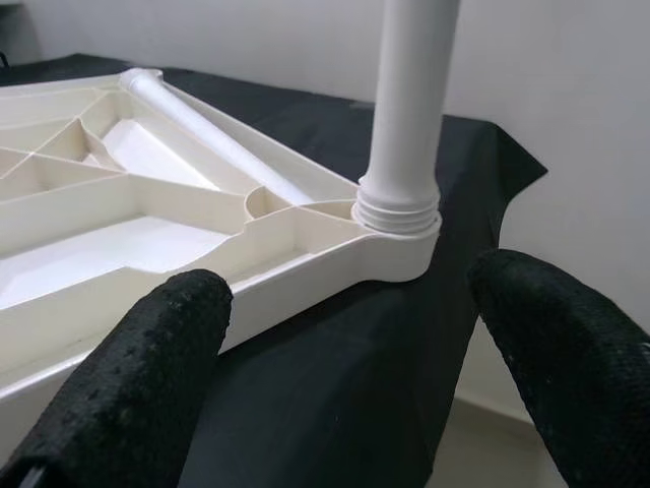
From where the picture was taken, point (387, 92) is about 230 millimetres away.
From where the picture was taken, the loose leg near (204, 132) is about 377 millimetres away.
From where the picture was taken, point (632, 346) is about 61 millimetres away.
